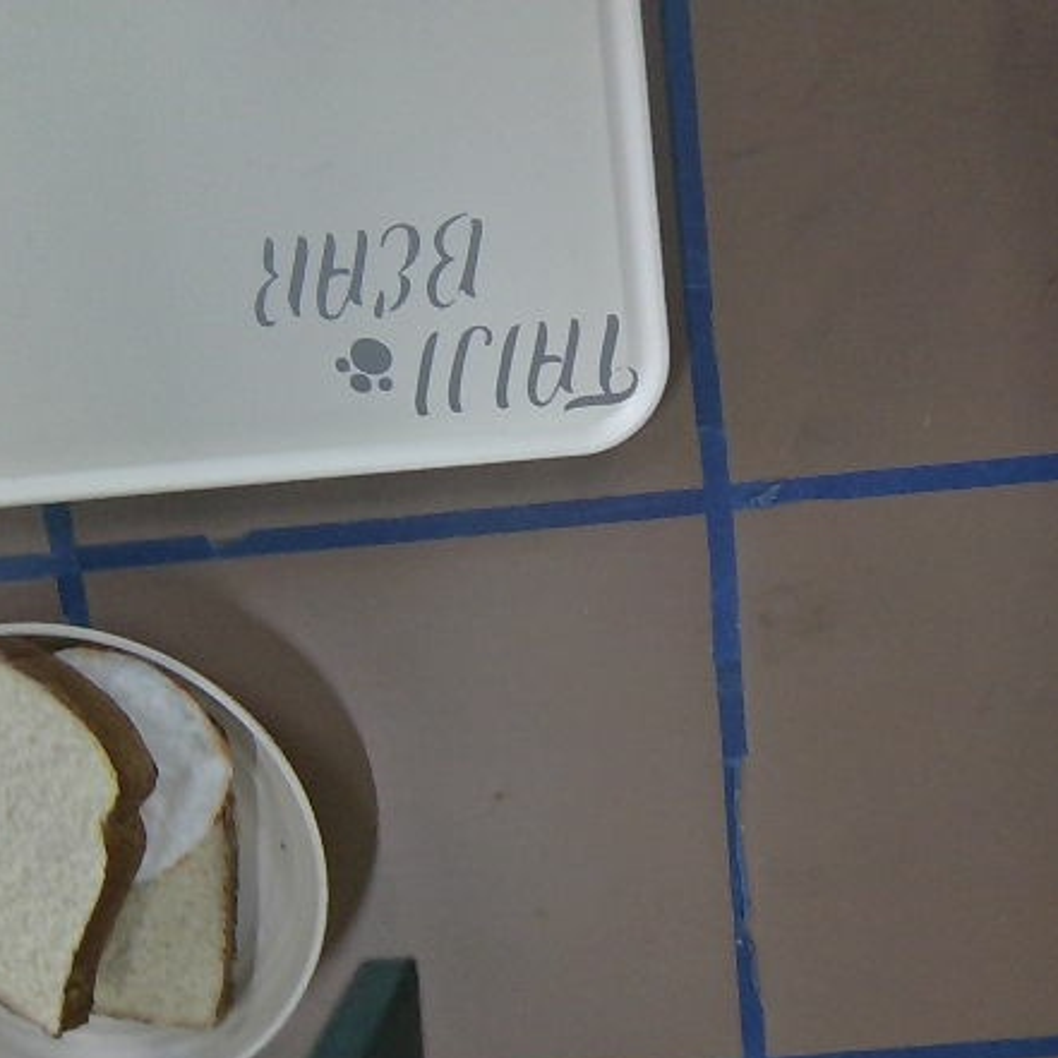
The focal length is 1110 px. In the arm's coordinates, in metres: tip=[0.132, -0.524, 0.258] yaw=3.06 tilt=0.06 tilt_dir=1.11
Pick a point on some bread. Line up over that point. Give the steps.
Bread: pixel (27, 778)
Where the gripper would land: (719, 625)
Gap right in the image ≈ -0.247 m
Gap up in the image ≈ -0.045 m
Image right, in the arm's axes = (cos(yaw), sin(yaw)) = (cos(3.06), sin(3.06)) = (-0.997, 0.082)
Image up, in the arm's axes = (-sin(yaw), cos(yaw)) = (-0.082, -0.997)
Move = gap right × image right + gap up × image up = -0.247 × (-0.997, 0.082) + (-0.045) × (-0.082, -0.997) = (0.250, 0.025) m
New position = tip + move = (0.132, -0.524) + (0.250, 0.025) = (0.382, -0.499) m
Distance to move = √(0.250² + 0.025²) = 0.251 m
Lined up before the move (within 0.02 m)? 0.251 ≥ 0.02, so no
